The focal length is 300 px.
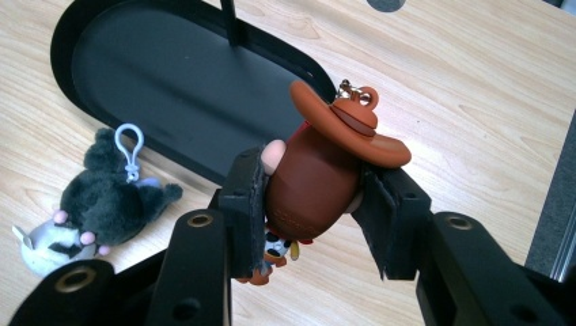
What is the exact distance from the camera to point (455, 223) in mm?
70

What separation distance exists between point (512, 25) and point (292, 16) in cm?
26.0

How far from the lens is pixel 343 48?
1.081ft

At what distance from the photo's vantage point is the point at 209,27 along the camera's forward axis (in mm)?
320

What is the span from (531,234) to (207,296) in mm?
375

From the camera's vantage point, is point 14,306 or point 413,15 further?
point 413,15

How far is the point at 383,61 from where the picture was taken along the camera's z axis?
32.9cm

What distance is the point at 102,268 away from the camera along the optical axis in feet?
0.189

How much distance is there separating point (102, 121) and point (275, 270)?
0.729 feet

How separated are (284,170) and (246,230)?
2.4cm

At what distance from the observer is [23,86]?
30.3 centimetres

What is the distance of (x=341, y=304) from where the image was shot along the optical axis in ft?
0.924

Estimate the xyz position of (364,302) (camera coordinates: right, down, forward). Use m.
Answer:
(0.074, 0.134, 0.283)

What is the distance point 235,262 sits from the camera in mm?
77

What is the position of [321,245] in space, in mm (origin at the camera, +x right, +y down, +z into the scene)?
(33, 81, 290)

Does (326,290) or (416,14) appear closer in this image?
(326,290)

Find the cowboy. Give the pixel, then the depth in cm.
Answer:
[319, 177], 9.0 cm

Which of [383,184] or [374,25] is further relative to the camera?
[374,25]
